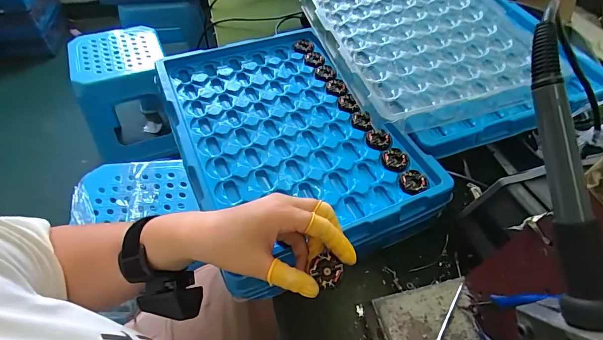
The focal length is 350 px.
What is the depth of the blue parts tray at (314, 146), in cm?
47.4
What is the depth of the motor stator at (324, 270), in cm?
30.7
